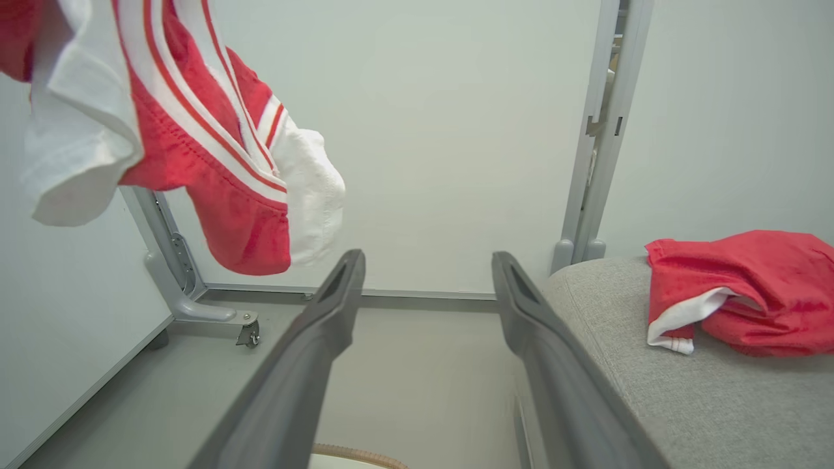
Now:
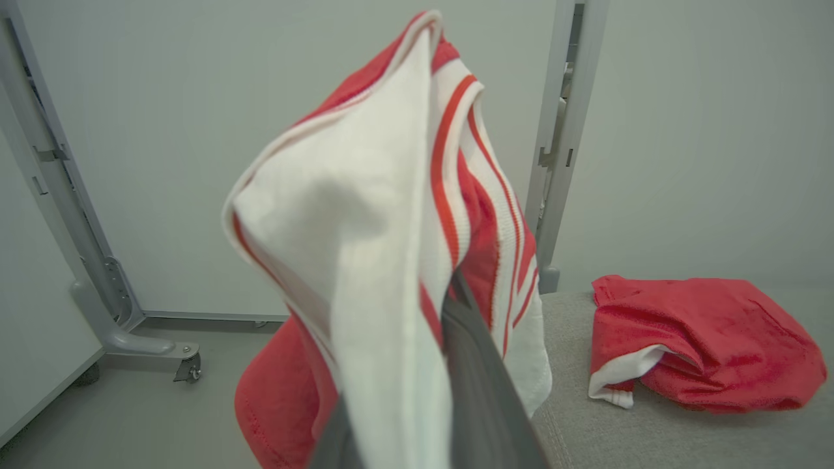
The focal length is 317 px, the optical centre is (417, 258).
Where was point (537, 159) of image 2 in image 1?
[585, 129]
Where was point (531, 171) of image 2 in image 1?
[578, 140]
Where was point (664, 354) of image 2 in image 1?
[727, 298]
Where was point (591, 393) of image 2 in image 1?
[650, 340]
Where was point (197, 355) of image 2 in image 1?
[255, 323]
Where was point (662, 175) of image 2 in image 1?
[719, 142]
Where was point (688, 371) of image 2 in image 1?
[751, 315]
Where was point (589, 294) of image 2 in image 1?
[643, 257]
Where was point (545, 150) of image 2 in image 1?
[592, 119]
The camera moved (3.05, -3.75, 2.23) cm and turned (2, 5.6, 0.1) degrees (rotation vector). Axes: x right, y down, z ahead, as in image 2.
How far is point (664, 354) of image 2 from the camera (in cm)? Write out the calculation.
Same point in image 1: (727, 298)
Lens distortion: too large to triangulate
Estimated depth ~ 26.5 cm
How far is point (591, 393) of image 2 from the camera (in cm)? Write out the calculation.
Same point in image 1: (650, 340)
Lens distortion: small
Without the rotation = (650, 340) rotated by (-2, -5.6, -0.1) degrees = (607, 346)
Shift in y = 346 - 393 = -47 px
Pixels from centre = 346 - 258 = 88 px
Depth = (focal length * move down - pixels from centre * move ahead) / shift = (317 * (-3.75) - 88 * 2.23) / (-47) = (-1188.75 - 196.24) / (-47) = -1384.99 / (-47) = 29.5 cm
